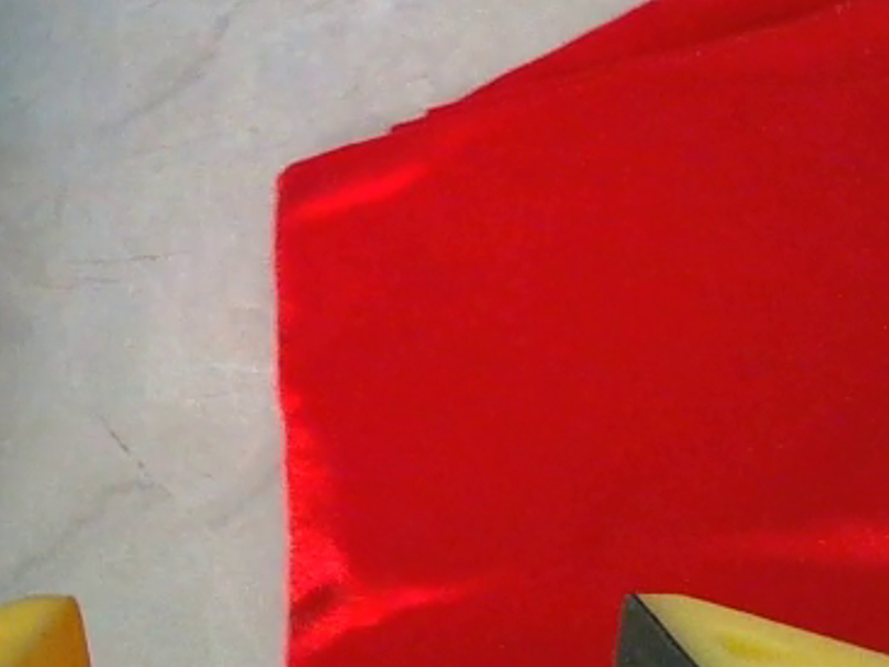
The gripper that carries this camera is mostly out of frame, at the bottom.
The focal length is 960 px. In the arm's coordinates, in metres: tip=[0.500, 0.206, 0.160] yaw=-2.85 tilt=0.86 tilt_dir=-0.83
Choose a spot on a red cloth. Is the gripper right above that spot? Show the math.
Red cloth: at (734, 307)
Where the gripper would land: (619, 605)
Error right in the picture ≈ 0.030 m
Error up in the picture ≈ 0.060 m
Picture right, in the arm's axes = (cos(yaw), sin(yaw)) = (cos(-2.85), sin(-2.85)) = (-0.958, -0.287)
Picture up, in the arm's axes = (-sin(yaw), cos(yaw)) = (0.287, -0.958)
Move = error right × picture right + error up × picture up = 0.030 × (-0.958, -0.287) + 0.060 × (0.287, -0.958) = (-0.012, -0.066) m
Target = tip + move = (0.500, 0.206) + (-0.012, -0.066) = (0.488, 0.140) m
Distance to move = √((-0.012)² + (-0.066)²) = 0.067 m
Lined up (within 0.02 m)? 0.067 ≥ 0.02, so no
